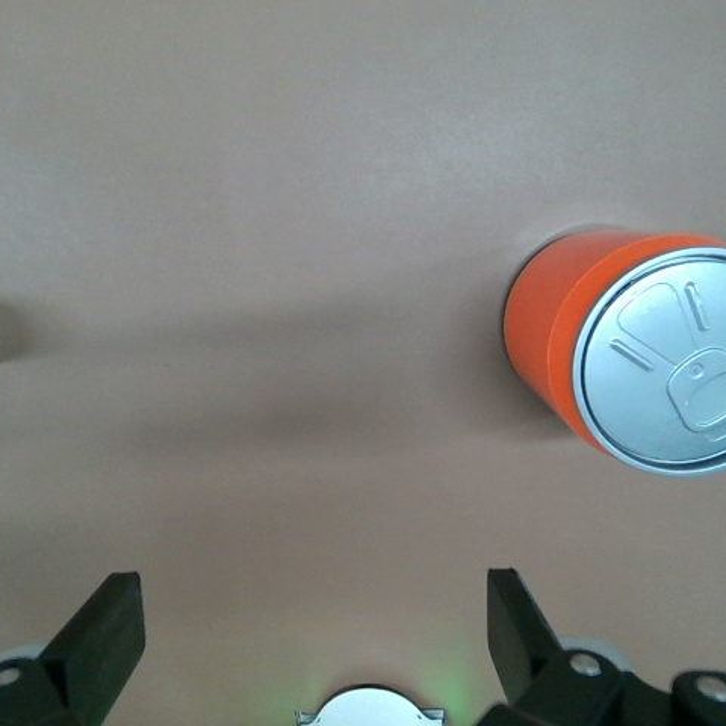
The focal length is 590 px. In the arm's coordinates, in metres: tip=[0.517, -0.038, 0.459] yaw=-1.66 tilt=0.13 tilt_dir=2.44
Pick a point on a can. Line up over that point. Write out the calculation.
Can: pixel (669, 344)
Going straight down, the gripper lands at: (374, 323)
Offset right in the picture ~ 0.210 m
Offset up in the picture ~ 0.018 m, ignoring height (the point only appears below the landing spot because of the viewpoint)
Picture right, in the arm's axes = (cos(yaw), sin(yaw)) = (cos(-1.66), sin(-1.66)) = (-0.089, -0.996)
Picture up, in the arm's axes = (-sin(yaw), cos(yaw)) = (0.996, -0.089)
Move = offset right * picture right + offset up * picture up = 0.210 * (-0.089, -0.996) + 0.018 * (0.996, -0.089) = (-0.001, -0.211) m
New position = tip + move = (0.517, -0.038) + (-0.001, -0.211) = (0.516, -0.249) m
Length of the move = sqrt((-0.001)**2 + (-0.211)**2) = 0.211 m
Lined up to begin with (within 0.02 m)? 0.211 >= 0.02, so no
